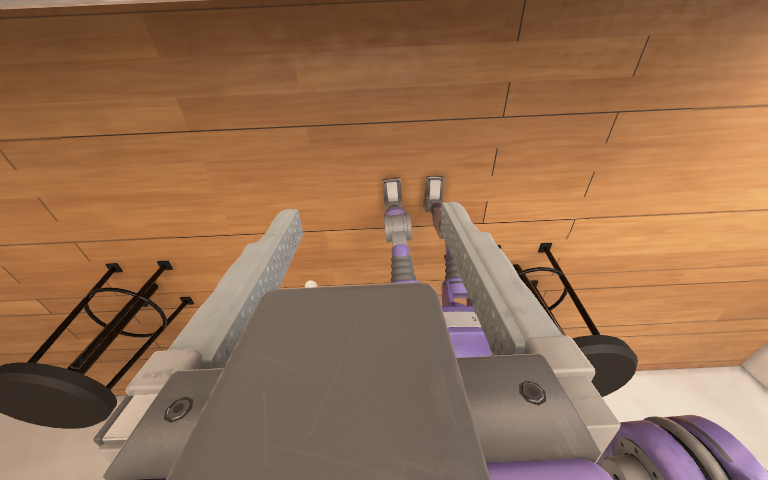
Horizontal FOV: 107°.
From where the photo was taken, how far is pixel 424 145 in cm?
125.7

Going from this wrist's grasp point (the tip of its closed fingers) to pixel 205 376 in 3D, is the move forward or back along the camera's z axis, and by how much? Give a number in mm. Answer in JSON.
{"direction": "back", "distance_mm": 107}

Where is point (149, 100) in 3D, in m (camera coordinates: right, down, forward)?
(-0.914, -0.544, 1.125)

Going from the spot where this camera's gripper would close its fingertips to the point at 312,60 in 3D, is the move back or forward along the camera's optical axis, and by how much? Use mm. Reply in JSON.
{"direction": "forward", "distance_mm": 897}

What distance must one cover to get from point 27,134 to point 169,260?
73.3 cm

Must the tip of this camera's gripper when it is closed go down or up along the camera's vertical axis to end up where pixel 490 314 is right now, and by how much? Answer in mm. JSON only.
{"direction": "down", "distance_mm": 36}

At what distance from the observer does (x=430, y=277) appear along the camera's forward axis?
170.9 centimetres

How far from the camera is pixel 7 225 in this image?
142.5 cm

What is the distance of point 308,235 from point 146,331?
139.8 centimetres

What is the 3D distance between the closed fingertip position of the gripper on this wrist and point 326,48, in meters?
1.128

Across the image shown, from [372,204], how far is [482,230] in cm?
60.0

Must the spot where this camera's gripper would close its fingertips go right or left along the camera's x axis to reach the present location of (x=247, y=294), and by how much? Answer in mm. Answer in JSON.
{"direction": "left", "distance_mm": 40}

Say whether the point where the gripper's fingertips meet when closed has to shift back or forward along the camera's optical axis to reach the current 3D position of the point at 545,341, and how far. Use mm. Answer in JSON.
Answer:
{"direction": "back", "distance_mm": 92}

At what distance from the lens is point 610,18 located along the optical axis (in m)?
1.018

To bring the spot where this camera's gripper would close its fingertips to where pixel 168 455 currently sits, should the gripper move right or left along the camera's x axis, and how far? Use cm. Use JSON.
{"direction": "left", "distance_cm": 2.8}

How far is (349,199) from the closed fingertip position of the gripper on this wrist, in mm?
1253

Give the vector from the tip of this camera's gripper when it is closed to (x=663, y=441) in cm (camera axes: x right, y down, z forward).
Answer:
(28.2, 21.0, 11.5)

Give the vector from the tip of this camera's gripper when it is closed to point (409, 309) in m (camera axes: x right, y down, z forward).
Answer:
(0.012, 0.023, -0.123)

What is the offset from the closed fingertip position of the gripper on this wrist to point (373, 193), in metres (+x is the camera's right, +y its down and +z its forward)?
(-0.043, -0.210, 1.215)

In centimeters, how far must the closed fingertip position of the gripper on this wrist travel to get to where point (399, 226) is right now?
81.4
